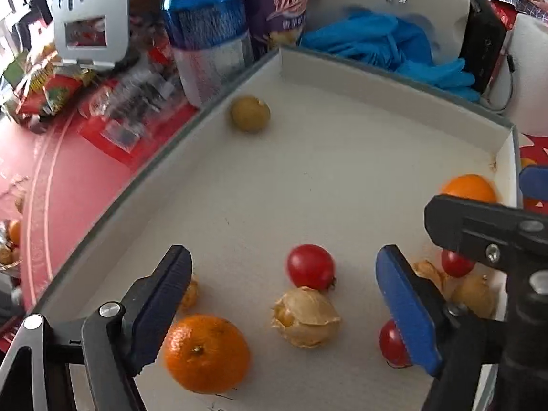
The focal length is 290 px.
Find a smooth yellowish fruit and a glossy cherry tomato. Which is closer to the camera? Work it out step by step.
Smooth yellowish fruit: at (250, 115), depth: about 20.4 cm
Glossy cherry tomato: at (310, 266), depth: about 13.1 cm
Compare the depths: 13.1 < 20.4
Answer: glossy cherry tomato
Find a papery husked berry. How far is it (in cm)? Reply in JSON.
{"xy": [306, 316], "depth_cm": 11.0}
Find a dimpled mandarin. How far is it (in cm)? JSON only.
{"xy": [207, 352], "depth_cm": 9.8}
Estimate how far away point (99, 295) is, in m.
0.140
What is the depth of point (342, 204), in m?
0.175
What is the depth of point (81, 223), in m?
0.178
